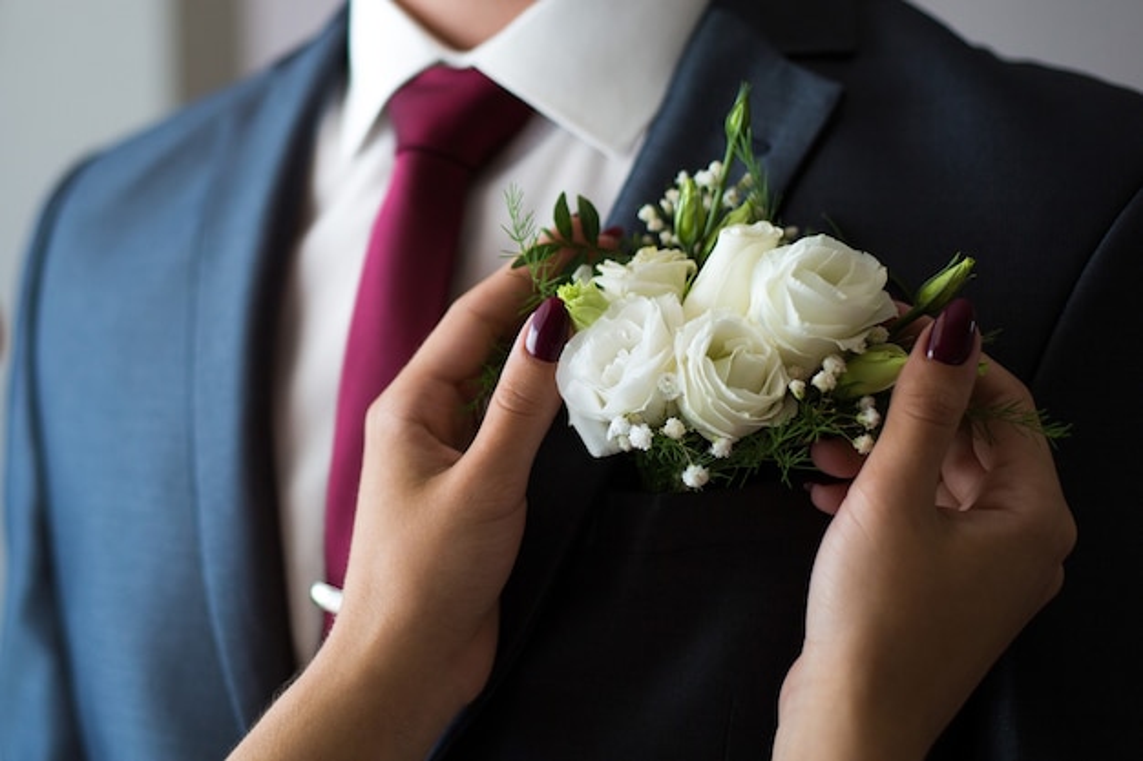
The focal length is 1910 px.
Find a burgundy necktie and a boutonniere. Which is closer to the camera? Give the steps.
Burgundy necktie: pixel (409, 256), depth ≈ 64.2 cm
Boutonniere: pixel (722, 327), depth ≈ 50.0 cm
Compare the depths: 50.0 < 64.2
Closer to the camera: boutonniere
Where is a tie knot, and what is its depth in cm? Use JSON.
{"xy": [455, 115], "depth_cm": 65.5}
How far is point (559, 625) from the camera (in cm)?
58.4
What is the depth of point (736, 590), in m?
0.570
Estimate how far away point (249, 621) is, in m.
0.642
